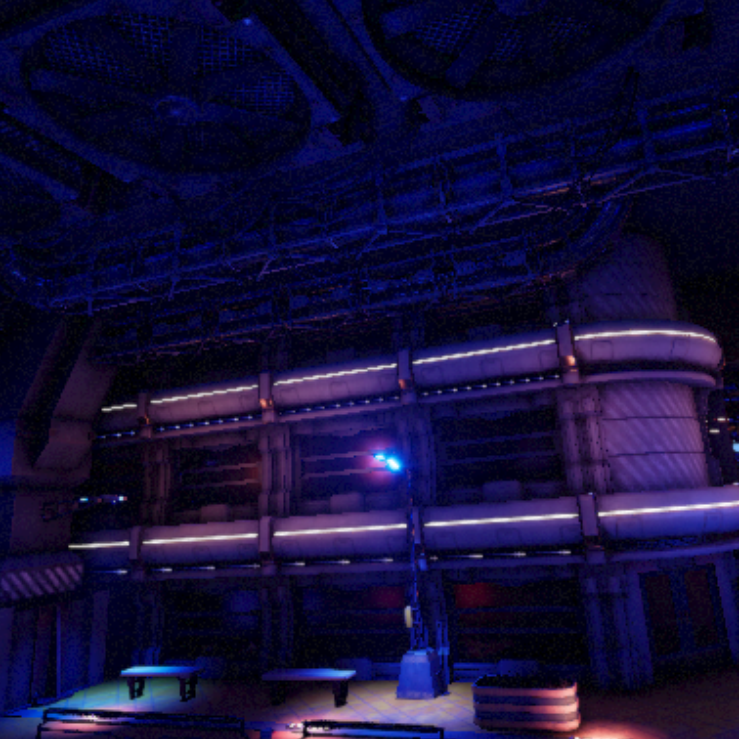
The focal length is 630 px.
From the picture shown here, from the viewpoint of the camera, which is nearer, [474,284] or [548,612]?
[474,284]

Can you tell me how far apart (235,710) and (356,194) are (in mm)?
13449

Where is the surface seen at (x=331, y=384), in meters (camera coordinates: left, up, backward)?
(1.12, -0.39, -19.98)

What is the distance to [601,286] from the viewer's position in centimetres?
1802

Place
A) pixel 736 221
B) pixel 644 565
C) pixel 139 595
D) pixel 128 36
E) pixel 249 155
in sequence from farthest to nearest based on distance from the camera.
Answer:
pixel 139 595 > pixel 736 221 > pixel 644 565 > pixel 249 155 > pixel 128 36

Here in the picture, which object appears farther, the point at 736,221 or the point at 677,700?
the point at 736,221

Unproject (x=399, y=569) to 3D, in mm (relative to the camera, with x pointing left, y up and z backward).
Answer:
(-956, -5671, -18337)

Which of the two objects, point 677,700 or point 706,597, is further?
point 706,597

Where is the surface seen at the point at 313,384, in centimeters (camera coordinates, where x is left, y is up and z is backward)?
(168, -40, -2022)

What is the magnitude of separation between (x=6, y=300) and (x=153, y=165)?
452 inches

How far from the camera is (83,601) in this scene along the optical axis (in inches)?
846

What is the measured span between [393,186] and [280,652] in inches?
574

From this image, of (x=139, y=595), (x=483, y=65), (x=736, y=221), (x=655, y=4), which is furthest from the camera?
(x=139, y=595)

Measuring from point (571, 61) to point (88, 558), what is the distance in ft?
70.8

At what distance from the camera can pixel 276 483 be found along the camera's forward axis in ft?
69.8

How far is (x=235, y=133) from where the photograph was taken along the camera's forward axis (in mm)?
12446

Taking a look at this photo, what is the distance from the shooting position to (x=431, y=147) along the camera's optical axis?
14151mm

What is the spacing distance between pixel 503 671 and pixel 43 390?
16.4 m

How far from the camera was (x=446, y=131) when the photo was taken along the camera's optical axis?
1355cm

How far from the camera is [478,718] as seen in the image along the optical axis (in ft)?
45.8

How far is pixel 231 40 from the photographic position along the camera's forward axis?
9.92m

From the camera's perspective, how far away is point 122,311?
22026 mm

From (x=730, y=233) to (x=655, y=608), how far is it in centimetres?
1201
